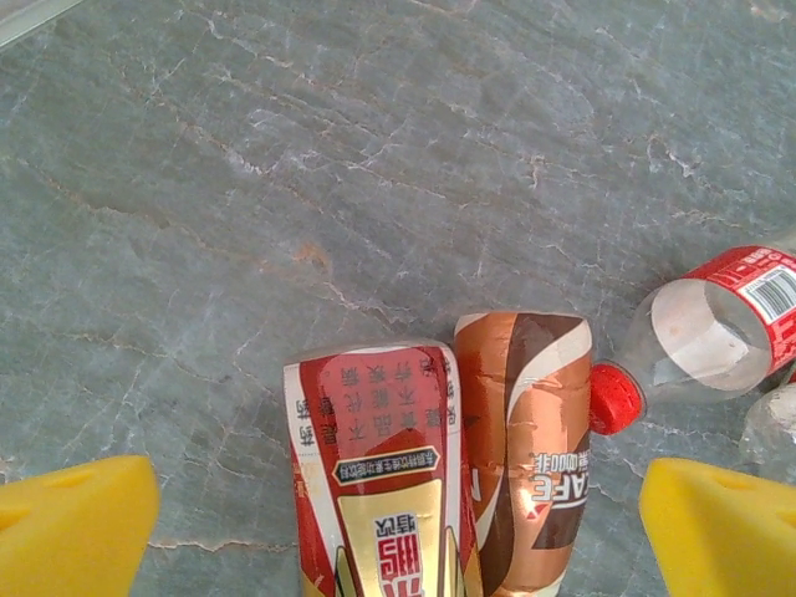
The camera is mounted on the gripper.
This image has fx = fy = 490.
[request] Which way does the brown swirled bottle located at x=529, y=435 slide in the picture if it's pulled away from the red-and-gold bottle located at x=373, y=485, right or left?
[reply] right
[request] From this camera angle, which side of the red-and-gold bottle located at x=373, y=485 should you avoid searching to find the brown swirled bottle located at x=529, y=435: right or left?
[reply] left
